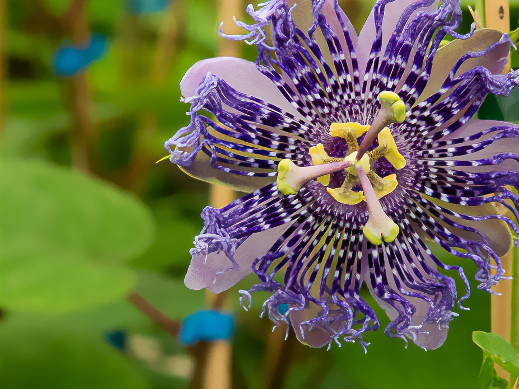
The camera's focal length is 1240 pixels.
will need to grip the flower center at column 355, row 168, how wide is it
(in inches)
1.1in wide.
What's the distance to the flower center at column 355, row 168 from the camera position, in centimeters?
Maybe 27.9cm.
